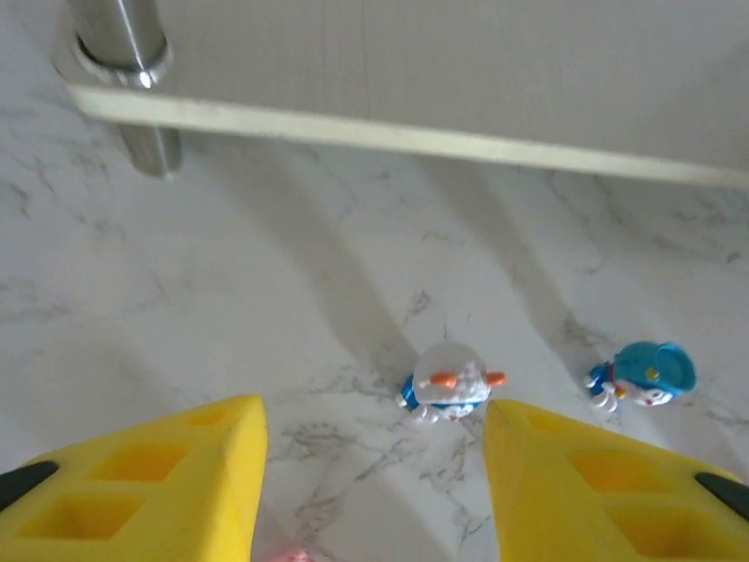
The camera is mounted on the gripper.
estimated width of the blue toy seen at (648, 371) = 1.1 inches
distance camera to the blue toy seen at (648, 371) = 7.8 inches
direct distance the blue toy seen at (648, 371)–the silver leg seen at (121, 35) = 9.3 inches
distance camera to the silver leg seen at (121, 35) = 5.4 inches
